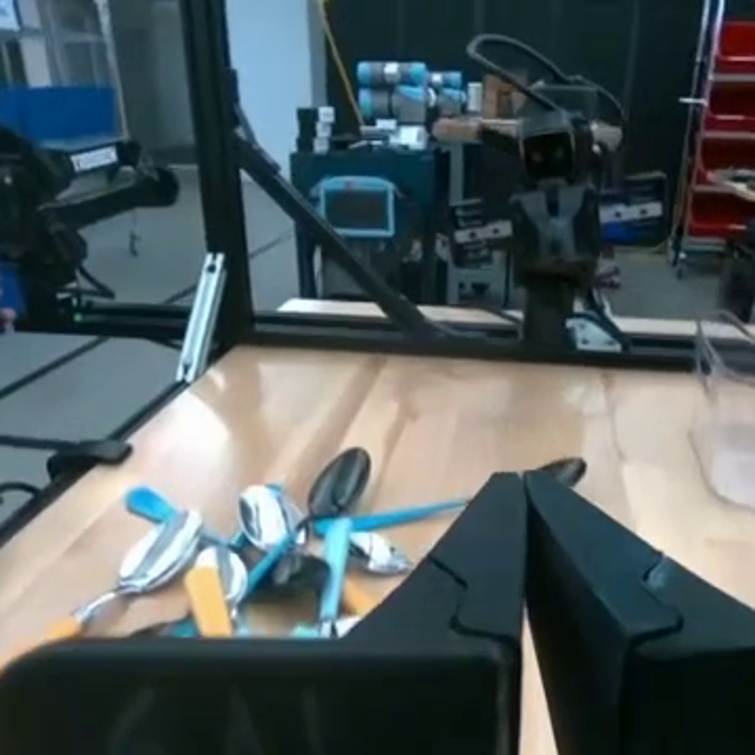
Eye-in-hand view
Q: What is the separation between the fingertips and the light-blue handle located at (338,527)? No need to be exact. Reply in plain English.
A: About 35 cm.
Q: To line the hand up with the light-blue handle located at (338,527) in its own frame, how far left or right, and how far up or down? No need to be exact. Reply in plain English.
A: It's 8 cm left and 19 cm down in the gripper's frame.
